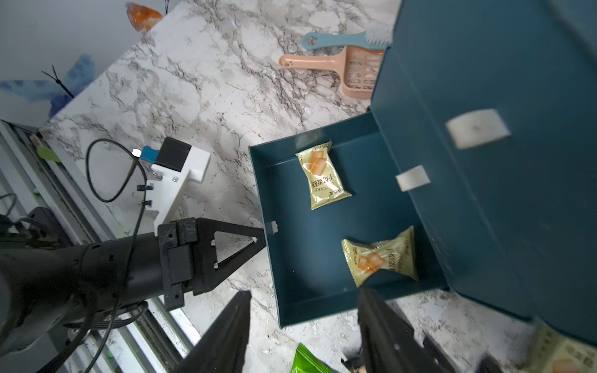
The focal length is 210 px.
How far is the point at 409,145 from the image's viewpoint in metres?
0.18

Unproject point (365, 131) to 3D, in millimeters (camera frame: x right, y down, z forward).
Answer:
(90, -69, 287)

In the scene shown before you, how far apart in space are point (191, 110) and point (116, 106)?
14.2cm

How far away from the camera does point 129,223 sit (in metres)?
0.31

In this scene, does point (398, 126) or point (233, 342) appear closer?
point (233, 342)

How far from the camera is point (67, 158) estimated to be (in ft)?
1.14

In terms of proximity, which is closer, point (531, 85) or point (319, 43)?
point (531, 85)

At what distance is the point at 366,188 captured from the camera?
28.1 cm

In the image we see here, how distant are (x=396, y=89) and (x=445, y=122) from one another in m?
0.06

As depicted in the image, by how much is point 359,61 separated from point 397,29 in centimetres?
20.7

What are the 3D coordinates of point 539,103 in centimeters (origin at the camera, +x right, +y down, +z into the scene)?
(9.4, -3.0, 8.2)

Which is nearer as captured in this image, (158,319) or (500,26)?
(500,26)

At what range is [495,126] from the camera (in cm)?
9.4

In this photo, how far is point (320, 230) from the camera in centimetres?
27.5

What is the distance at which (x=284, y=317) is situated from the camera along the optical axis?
208 mm

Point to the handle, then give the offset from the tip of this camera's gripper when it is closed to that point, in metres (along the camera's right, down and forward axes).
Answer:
[274,227], offset (-0.031, -0.005, 0.150)

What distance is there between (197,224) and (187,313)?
0.15 meters

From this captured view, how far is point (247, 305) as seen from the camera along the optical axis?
9.2cm
